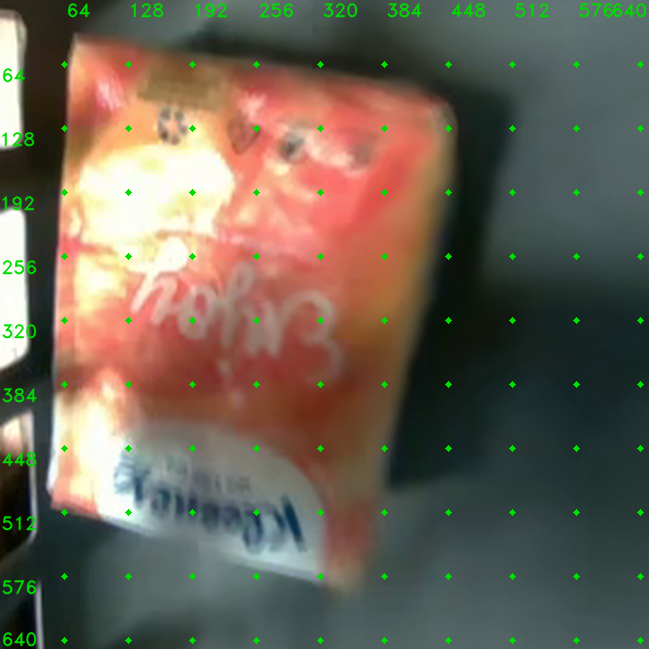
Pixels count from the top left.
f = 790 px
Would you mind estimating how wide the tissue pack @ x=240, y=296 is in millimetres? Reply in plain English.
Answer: The physical width of the tissue pack @ x=240, y=296 comes out to 51 mm.
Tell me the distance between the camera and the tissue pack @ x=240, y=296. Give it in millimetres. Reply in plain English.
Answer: The image puts the tissue pack @ x=240, y=296 at a depth of 105 mm.
